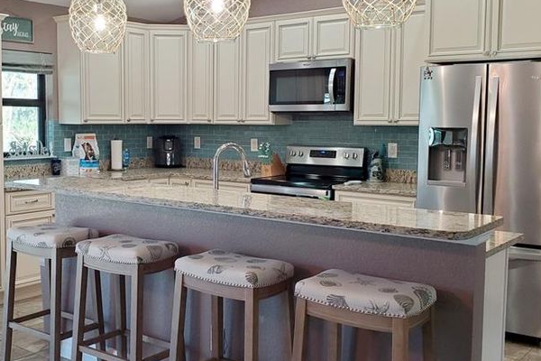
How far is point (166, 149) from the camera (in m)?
6.234
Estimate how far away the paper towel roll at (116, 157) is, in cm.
591.4
